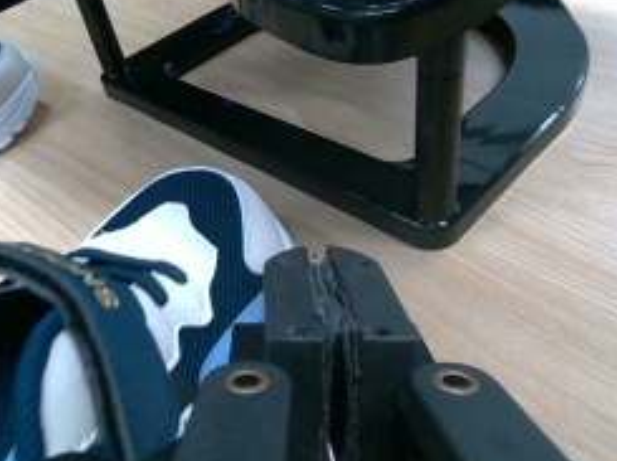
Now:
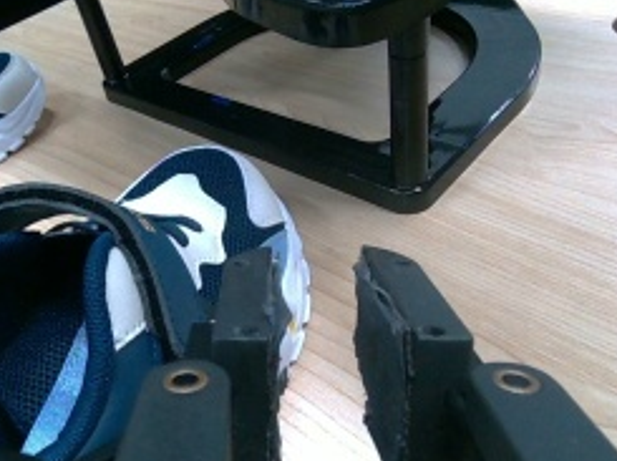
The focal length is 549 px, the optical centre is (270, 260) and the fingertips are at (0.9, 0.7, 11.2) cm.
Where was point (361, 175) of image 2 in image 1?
[379, 202]
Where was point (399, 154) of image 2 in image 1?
[423, 183]
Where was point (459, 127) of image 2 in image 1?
[493, 148]
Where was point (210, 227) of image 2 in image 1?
[196, 277]
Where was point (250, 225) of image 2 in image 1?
[245, 271]
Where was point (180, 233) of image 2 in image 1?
[157, 287]
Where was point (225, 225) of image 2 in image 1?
[215, 272]
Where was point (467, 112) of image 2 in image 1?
[502, 131]
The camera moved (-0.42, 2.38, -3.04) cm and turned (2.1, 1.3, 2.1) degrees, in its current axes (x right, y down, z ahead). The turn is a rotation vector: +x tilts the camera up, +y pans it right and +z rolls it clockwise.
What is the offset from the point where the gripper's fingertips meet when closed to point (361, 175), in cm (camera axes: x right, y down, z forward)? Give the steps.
In image 1: (379, 202)
Lens distortion: small
Without the rotation = (379, 202) rotated by (-2.1, -1.3, -2.1) degrees = (364, 219)
Shift in y = 219 - 175 = 44 px
Pixels from centre = 219 - 260 = -41 px
Depth = (focal length * move down - pixels from centre * move ahead) / shift = (549 * 2.38 - (-41) * (-3.04)) / 44 = (1306.62 - 124.64) / 44 = 1181.98 / 44 = 26.9 cm
Right of the camera = (x - centre x) * depth / focal length = (361 - 270) * 26.9 / 549 = 4.5 cm
Down from the camera = (y - centre y) * depth / focal length = (175 - 260) * 26.9 / 549 = -4.2 cm
Offset = (right, down, depth) - fingertips = (4.5, -4.2, 26.9) - (0.9, 0.7, 11.2) = (3.6, -4.9, 15.7) cm
Would closing now pinch that exact spot? no
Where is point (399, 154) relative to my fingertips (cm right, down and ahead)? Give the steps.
In image 1: (423, 183)
Lens distortion: small
Without the rotation = (423, 183) rotated by (-2.1, -1.3, -2.1) degrees = (406, 199)
Shift in y = 199 - 154 = 45 px
Pixels from centre = 199 - 260 = -61 px
Depth = (focal length * move down - pixels from centre * move ahead) / shift = (549 * 2.38 - (-61) * (-3.04)) / 45 = (1306.62 - 185.44) / 45 = 1121.18 / 45 = 24.9 cm
Right of the camera = (x - centre x) * depth / focal length = (399 - 270) * 24.9 / 549 = 5.9 cm
Down from the camera = (y - centre y) * depth / focal length = (154 - 260) * 24.9 / 549 = -4.8 cm
Offset = (right, down, depth) - fingertips = (5.9, -4.8, 24.9) - (0.9, 0.7, 11.2) = (5.0, -5.5, 13.7) cm
Would closing now pinch that exact spot? no
